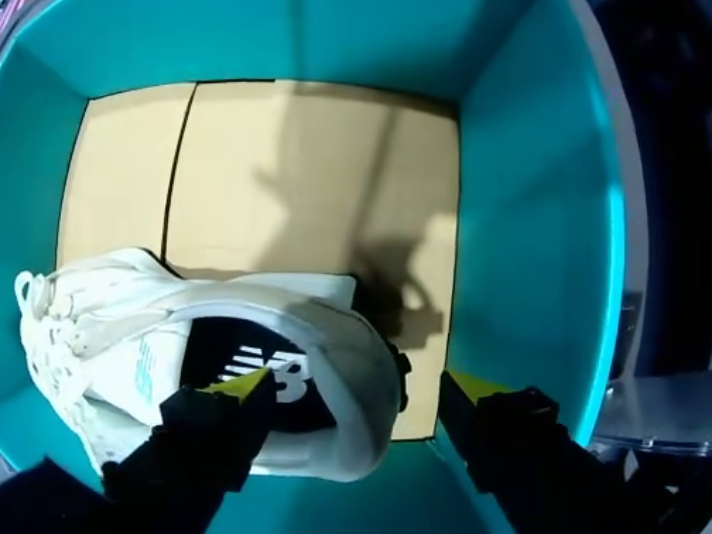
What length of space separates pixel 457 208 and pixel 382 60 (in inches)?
4.70

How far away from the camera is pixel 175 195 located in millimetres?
189

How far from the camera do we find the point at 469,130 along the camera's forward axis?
0.618ft

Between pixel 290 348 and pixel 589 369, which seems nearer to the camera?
pixel 589 369

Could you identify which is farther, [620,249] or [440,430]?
[440,430]

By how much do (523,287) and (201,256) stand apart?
20.0 cm

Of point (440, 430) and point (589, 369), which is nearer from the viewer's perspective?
point (589, 369)

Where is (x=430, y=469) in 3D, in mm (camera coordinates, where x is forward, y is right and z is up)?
(166, 49, -139)

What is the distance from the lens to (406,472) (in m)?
0.164

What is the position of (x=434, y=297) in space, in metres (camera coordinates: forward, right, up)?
(0.206, 0.055, -0.022)

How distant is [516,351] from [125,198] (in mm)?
285

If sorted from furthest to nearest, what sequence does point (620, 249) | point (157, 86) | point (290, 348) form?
point (157, 86), point (290, 348), point (620, 249)

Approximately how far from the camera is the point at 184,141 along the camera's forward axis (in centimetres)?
18.9

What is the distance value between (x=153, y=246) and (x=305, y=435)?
0.171m

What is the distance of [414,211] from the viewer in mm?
204

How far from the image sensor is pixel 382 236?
202 mm

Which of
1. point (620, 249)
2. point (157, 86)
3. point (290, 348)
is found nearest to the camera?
point (620, 249)

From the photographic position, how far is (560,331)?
94 millimetres

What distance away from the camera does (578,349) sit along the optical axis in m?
0.083

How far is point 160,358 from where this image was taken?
9.9 cm

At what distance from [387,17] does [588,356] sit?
0.190 metres

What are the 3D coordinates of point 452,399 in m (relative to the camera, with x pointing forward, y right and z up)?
(0.091, 0.033, -0.045)
